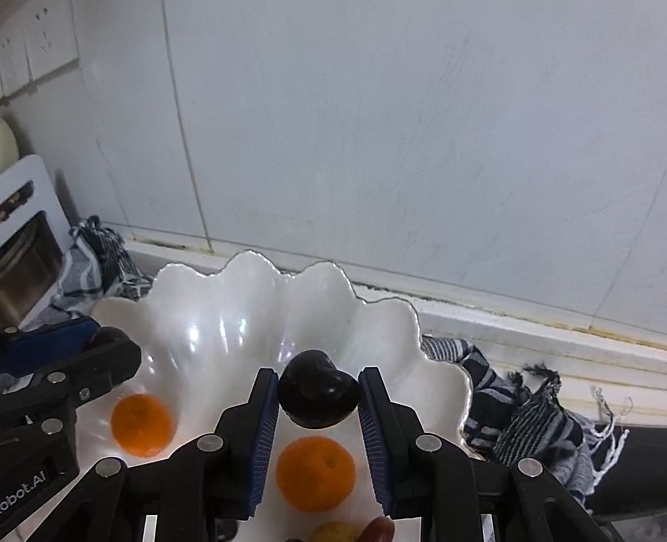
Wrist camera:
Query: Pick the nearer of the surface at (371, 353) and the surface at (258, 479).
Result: The surface at (258, 479)
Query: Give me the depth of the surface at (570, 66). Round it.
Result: Approx. 5 inches
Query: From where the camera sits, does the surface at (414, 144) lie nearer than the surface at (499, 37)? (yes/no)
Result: No
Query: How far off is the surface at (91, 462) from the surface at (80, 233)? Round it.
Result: Approx. 9 inches
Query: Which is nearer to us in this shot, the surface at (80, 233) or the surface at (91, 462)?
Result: The surface at (91, 462)
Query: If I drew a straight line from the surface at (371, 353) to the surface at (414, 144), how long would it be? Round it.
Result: Approx. 6 inches
